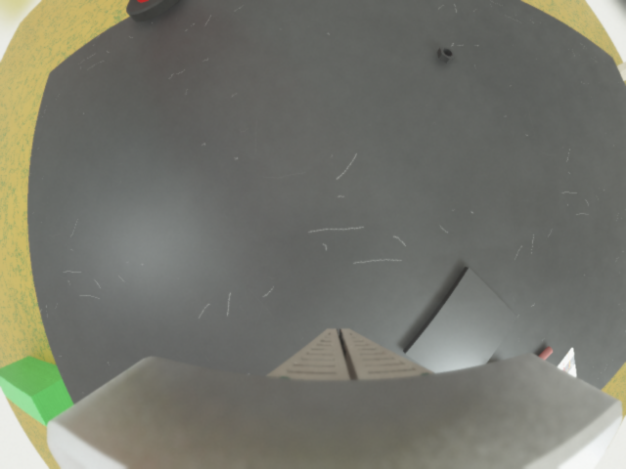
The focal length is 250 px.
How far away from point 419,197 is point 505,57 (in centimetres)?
23.8

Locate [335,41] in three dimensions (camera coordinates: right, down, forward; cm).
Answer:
(2.2, -18.3, 19.0)

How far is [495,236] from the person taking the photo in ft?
0.63

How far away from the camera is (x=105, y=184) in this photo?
0.19 meters

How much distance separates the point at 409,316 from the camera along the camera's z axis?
192 millimetres

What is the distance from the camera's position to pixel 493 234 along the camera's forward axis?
19.1cm

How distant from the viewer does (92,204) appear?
193 millimetres

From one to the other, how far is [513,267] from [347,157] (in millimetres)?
191

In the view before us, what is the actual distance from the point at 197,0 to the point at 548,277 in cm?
52.3

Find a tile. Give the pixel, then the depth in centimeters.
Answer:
(462, 327), 18.5 centimeters

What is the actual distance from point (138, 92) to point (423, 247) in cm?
31.6

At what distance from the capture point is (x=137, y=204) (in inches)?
7.57

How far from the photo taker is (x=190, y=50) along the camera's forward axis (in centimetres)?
19.1

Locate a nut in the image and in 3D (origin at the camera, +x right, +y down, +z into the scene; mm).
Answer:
[447, 53], at (138, -187, 187)

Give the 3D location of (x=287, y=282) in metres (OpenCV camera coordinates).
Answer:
(-0.020, 0.037, 0.192)

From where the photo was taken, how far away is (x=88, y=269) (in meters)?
0.19
